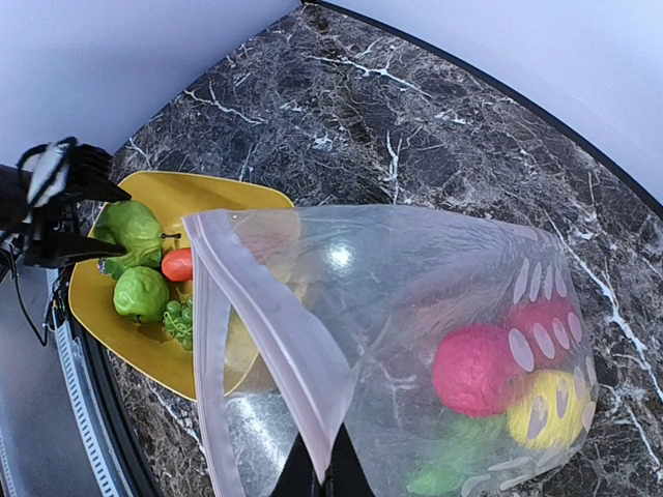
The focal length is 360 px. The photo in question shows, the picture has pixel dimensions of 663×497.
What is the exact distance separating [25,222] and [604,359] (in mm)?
555

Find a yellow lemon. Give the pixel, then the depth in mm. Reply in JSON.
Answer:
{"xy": [549, 409], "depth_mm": 204}

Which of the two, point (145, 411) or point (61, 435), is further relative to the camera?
point (61, 435)

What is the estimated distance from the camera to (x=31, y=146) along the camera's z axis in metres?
0.58

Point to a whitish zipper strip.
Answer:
(271, 323)

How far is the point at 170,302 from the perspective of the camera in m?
0.41

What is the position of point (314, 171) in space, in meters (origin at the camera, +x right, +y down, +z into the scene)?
(-0.010, -0.105, 0.471)

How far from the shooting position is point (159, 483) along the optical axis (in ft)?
1.19

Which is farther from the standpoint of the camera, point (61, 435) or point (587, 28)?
point (61, 435)

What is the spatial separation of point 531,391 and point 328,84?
0.51 meters

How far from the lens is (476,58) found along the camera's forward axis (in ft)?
1.50

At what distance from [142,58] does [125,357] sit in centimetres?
61.5

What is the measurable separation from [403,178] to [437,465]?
32.0 cm

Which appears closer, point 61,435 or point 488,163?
point 488,163

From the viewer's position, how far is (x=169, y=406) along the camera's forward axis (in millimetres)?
402

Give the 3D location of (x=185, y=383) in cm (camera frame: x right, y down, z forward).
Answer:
(-13.0, 12.8, 30.6)

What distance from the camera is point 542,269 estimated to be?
29.4cm

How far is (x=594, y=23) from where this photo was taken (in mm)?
245

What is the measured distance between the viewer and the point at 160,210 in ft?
1.54

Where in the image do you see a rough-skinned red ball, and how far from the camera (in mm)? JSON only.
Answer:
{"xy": [477, 368], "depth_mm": 217}
